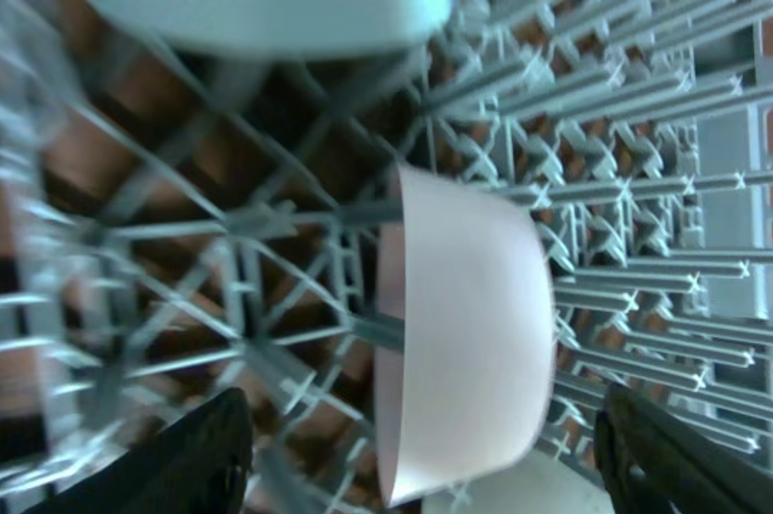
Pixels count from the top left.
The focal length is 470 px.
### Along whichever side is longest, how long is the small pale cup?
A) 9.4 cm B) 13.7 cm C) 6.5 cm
A

